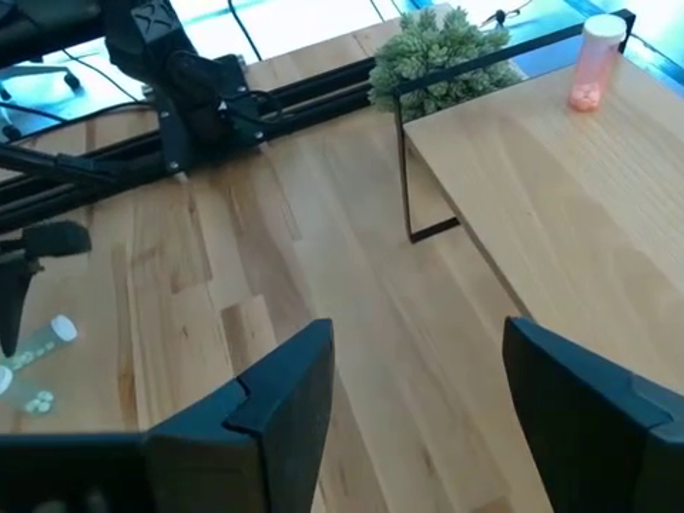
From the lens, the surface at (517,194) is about 12 inches away.
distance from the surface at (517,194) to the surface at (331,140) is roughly 13 inches
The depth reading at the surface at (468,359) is 15 inches.
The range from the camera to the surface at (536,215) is 11 inches.
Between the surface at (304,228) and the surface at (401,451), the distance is 10 inches.
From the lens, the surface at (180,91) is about 21 inches away.
